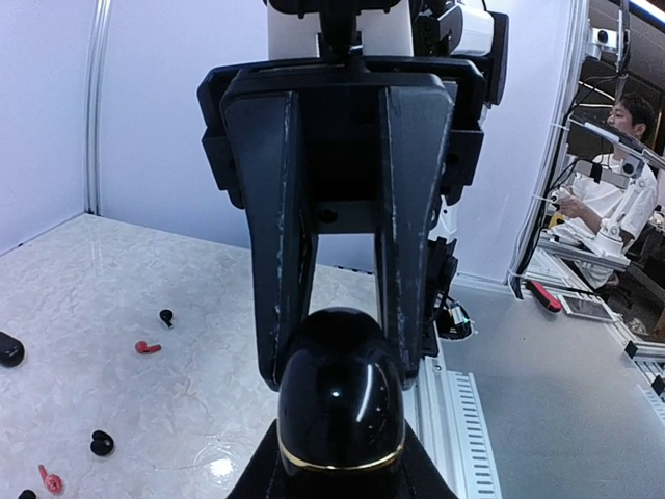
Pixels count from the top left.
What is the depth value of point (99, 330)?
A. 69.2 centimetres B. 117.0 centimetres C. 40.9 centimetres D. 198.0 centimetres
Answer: C.
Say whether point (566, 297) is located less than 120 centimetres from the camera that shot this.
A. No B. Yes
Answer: B.
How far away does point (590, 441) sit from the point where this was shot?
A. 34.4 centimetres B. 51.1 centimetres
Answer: A.
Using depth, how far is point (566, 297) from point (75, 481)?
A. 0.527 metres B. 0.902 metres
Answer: B.
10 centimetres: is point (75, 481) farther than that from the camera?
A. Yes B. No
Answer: A.
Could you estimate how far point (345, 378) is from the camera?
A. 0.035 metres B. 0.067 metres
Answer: B.
